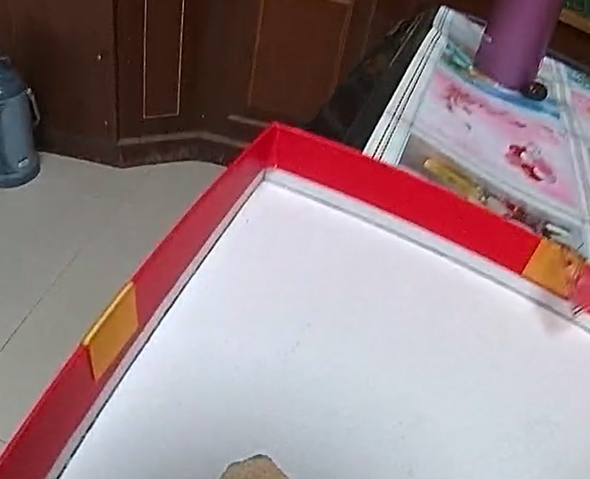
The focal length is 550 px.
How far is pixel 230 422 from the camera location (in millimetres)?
152

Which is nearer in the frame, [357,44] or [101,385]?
[101,385]

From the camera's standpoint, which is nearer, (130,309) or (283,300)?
(130,309)

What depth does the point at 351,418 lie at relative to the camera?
16.3cm

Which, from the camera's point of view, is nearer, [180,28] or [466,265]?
[466,265]

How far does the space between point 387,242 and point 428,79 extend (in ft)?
0.760

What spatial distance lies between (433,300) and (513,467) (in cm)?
7.4

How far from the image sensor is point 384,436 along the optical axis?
0.161 meters

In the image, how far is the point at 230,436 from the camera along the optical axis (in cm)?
14.9

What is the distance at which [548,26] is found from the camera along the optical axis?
1.485 ft

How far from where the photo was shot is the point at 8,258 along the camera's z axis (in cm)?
121.7

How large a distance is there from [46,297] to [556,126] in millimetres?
1072

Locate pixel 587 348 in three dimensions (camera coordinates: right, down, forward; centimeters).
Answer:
(13.3, 4.2, 22.2)

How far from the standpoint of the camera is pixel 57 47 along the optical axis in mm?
1357

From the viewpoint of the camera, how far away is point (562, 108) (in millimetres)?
490

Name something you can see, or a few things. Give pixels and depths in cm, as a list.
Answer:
- red-walled tray (181, 239): 17.4 cm

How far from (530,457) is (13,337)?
1109 mm

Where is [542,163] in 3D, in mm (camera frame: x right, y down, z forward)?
(179, -63, 374)
